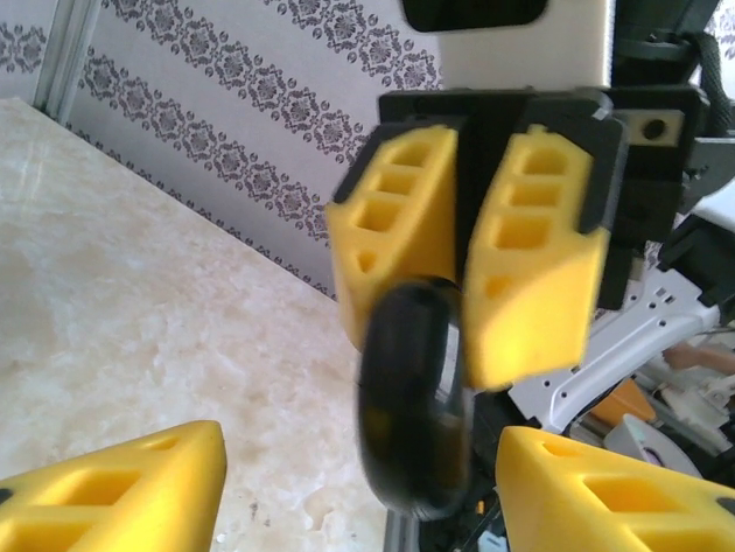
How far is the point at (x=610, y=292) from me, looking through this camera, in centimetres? Estimated at 15.1 cm.
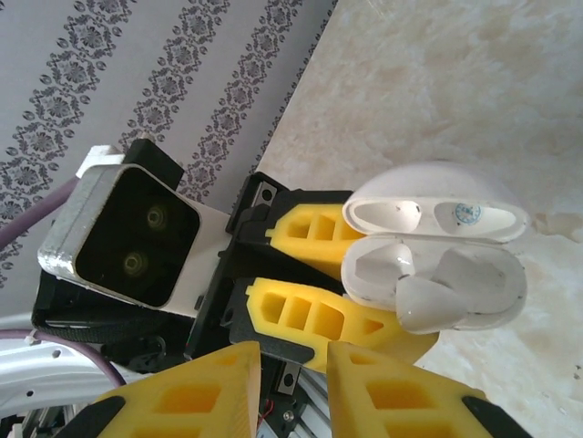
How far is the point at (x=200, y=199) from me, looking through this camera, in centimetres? Estimated at 75.2 cm.
